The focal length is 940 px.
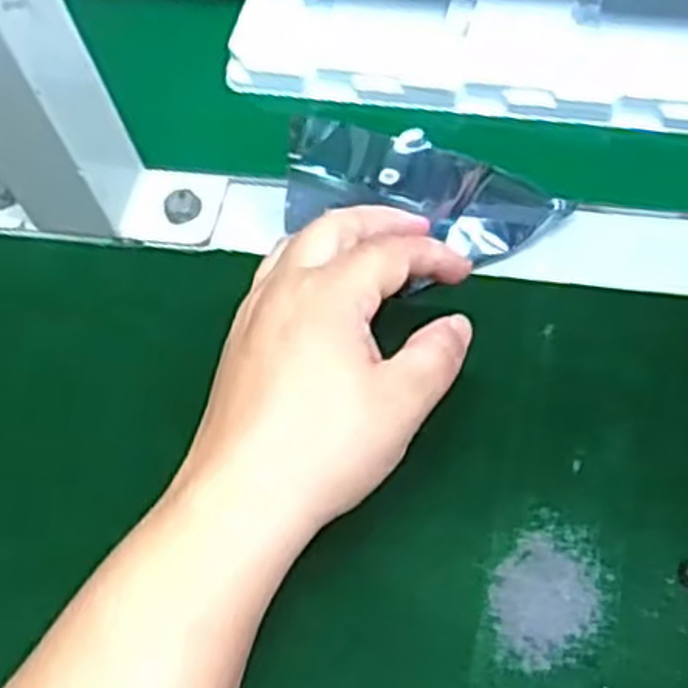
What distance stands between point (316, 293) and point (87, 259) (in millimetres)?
175

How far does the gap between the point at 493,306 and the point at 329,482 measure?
138mm

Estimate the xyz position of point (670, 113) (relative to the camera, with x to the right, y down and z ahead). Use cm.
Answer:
(15.5, -10.8, 44.0)

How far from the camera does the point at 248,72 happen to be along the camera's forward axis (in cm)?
49.1

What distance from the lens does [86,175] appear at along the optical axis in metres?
0.425

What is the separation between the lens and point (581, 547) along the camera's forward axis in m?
0.332

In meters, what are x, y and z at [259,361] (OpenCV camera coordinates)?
(-0.025, 0.006, 0.299)

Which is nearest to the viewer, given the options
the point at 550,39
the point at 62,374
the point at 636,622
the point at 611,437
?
the point at 636,622

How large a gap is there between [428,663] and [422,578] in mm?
31

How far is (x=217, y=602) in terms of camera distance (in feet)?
0.902

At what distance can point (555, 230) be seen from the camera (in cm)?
41.0

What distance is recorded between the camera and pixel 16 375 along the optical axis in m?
0.422

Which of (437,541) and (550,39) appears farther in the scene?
(550,39)

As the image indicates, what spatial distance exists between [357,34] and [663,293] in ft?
0.686

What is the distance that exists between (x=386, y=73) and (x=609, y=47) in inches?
4.32

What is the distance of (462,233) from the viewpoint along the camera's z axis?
1.331 ft

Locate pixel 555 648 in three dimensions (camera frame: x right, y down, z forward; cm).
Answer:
(7.3, 10.6, 31.2)

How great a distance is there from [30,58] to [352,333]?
170mm

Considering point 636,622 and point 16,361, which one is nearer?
point 636,622

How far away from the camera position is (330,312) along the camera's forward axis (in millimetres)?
301

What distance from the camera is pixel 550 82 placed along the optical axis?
1.489 feet

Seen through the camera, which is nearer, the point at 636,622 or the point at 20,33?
the point at 636,622

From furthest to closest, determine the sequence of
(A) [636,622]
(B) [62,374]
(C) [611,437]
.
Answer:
(B) [62,374], (C) [611,437], (A) [636,622]
